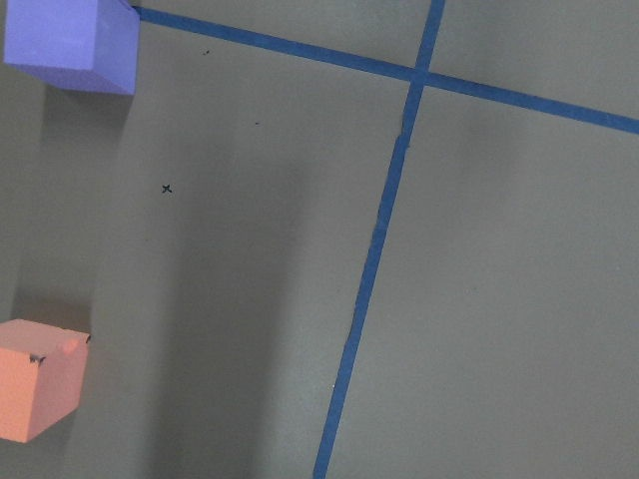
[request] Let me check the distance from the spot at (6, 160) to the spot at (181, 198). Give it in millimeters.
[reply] Around 139 millimetres
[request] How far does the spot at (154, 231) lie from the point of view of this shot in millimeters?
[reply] Around 354 millimetres
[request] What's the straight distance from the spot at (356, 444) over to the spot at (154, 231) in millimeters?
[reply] Around 227 millimetres
